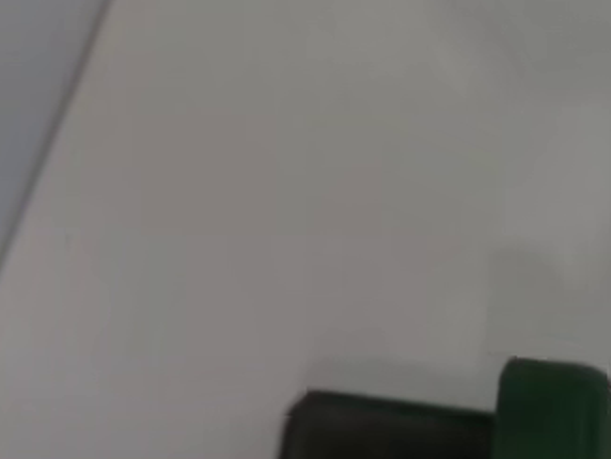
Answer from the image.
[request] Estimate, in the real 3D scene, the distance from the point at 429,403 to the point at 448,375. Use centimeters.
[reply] 2 cm
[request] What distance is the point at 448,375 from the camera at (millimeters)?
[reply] 271 mm
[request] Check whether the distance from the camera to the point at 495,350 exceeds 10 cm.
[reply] yes
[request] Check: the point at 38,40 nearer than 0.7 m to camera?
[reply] yes
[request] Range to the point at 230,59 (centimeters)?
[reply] 32 cm
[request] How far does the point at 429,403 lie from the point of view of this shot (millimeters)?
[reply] 251 mm
